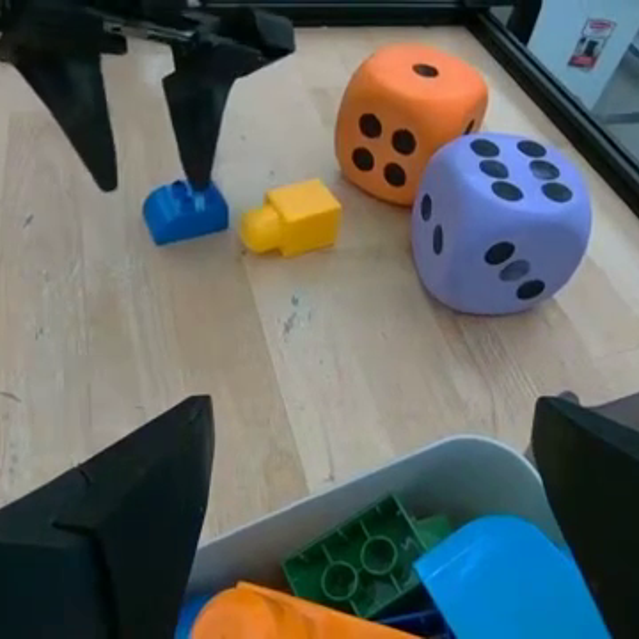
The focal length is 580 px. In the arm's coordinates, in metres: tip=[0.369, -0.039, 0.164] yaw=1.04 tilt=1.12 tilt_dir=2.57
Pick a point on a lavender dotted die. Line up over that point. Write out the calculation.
Lavender dotted die: pixel (499, 254)
Where the gripper would land: (326, 606)
Error right in the image ≈ 0.090 m
Error up in the image ≈ 0.171 m
Image right, in the arm's axes = (cos(yaw), sin(yaw)) = (cos(1.04), sin(1.04)) = (0.506, 0.862)
Image up, in the arm's axes = (-sin(yaw), cos(yaw)) = (-0.862, 0.506)
Move = error right * image right + error up * image up = 0.090 * (0.506, 0.862) + 0.171 * (-0.862, 0.506) = (-0.102, 0.164) m
New position = tip + move = (0.369, -0.039) + (-0.102, 0.164) = (0.267, 0.125) m
Length of the move = sqrt((-0.102)^2 + 0.164^2) = 0.193 m
Already lined up (within 0.02 m)? 0.193 >= 0.02, so no
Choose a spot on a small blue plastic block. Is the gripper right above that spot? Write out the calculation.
Small blue plastic block: pixel (183, 212)
Where the gripper would land: (326, 606)
Error right in the image ≈ -0.084 m
Error up in the image ≈ 0.218 m
Image right, in the arm's axes = (cos(yaw), sin(yaw)) = (cos(1.04), sin(1.04)) = (0.506, 0.862)
Image up, in the arm's axes = (-sin(yaw), cos(yaw)) = (-0.862, 0.506)
Move = error right * image right + error up * image up = -0.084 * (0.506, 0.862) + 0.218 * (-0.862, 0.506) = (-0.230, 0.038) m
New position = tip + move = (0.369, -0.039) + (-0.230, 0.038) = (0.139, -0.001) m
Length of the move = sqrt((-0.230)^2 + 0.038^2) = 0.233 m
Lined up (within 0.02 m)? 0.233 >= 0.02, so no
